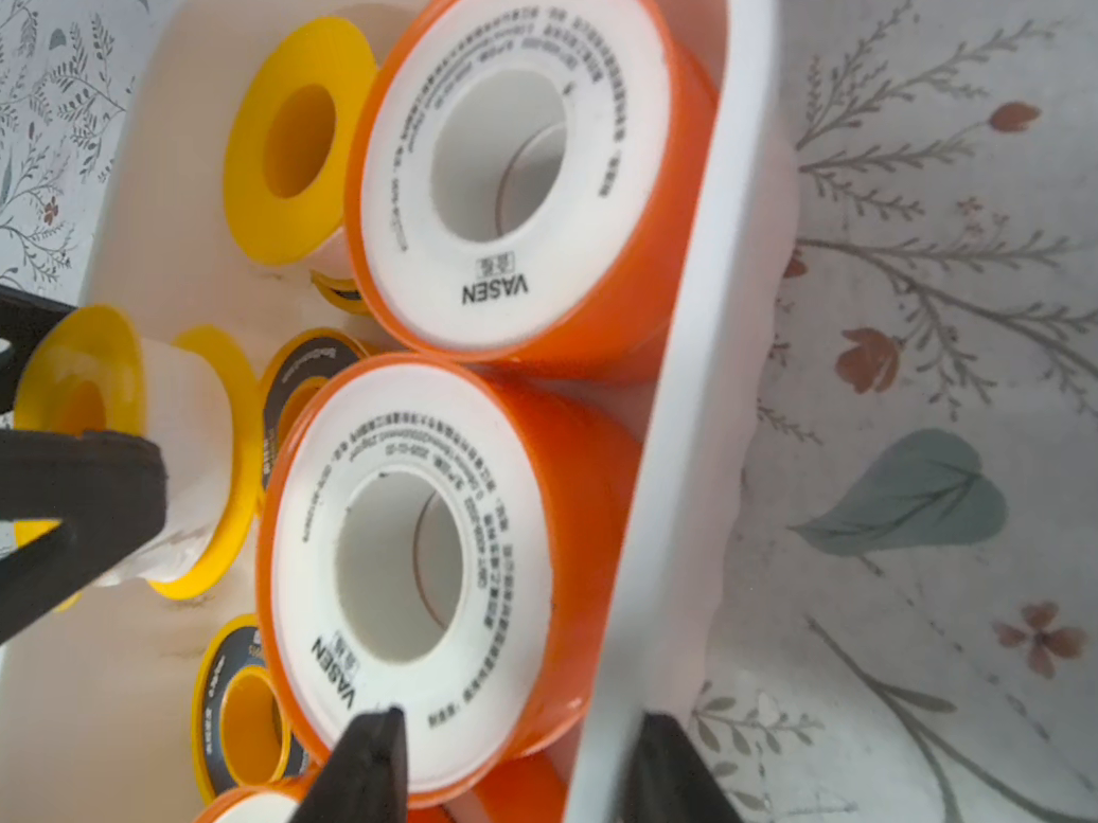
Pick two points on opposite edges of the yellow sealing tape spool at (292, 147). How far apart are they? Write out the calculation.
True size ≈ 5.8 cm
Edge pixels: (267, 265), (321, 18)
Apparent size = √((321 - 267)² + (265 - 18)²) = 253 px
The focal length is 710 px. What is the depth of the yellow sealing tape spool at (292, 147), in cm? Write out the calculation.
Depth = focal length × true size / apparent size = 710 × 5.8 / 253 = 16.3 cm
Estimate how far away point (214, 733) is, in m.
0.192
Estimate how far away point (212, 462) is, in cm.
14.1
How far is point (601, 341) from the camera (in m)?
0.123
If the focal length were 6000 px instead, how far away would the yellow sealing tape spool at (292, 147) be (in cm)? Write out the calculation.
Depth = focal length × true size / apparent size = 6000 × 5.8 / 253 = 137.5 cm
